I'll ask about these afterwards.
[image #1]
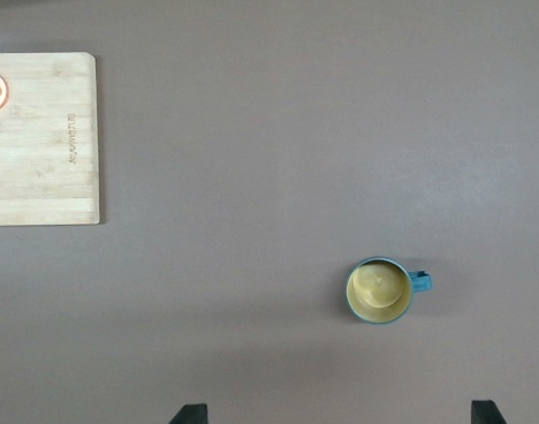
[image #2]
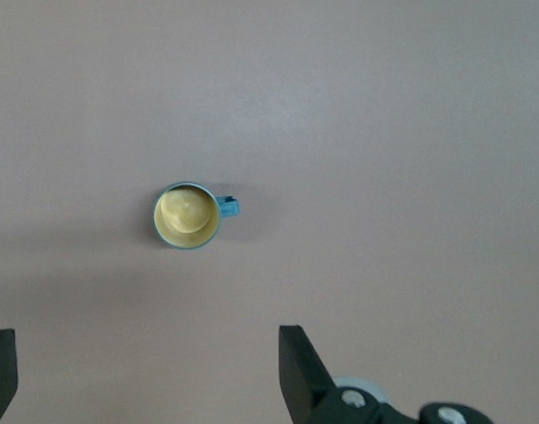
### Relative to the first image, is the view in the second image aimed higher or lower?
lower

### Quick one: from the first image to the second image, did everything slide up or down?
up

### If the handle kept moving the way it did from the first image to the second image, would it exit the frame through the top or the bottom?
the top

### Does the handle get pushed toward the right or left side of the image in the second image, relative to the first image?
left

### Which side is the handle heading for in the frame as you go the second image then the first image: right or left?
right

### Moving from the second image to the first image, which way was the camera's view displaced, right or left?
left

